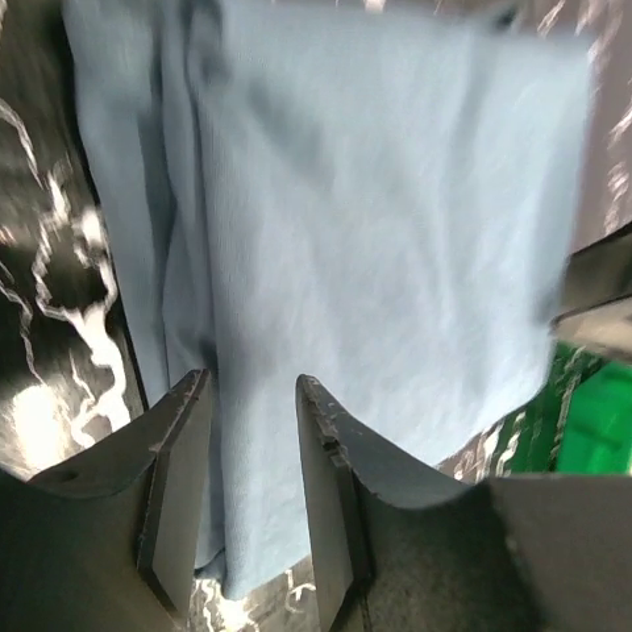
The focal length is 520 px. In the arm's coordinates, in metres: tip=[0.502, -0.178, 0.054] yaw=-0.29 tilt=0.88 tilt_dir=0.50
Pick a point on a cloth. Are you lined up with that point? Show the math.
Cloth: pixel (339, 190)
Where the gripper would land if lowered vertically: (240, 380)
Error right in the image ~ 0.043 m
Error up in the image ~ 0.055 m
Image right, in the arm's axes = (cos(yaw), sin(yaw)) = (cos(-0.29), sin(-0.29)) = (0.958, -0.286)
Image up, in the arm's axes = (-sin(yaw), cos(yaw)) = (0.286, 0.958)
Move = error right * image right + error up * image up = 0.043 * (0.958, -0.286) + 0.055 * (0.286, 0.958) = (0.057, 0.040) m
Goal = tip + move = (0.502, -0.178) + (0.057, 0.040) = (0.559, -0.138) m
Distance to move = sqrt(0.057**2 + 0.040**2) = 0.070 m
Lined up (within 0.02 m)? 0.070 >= 0.02, so no
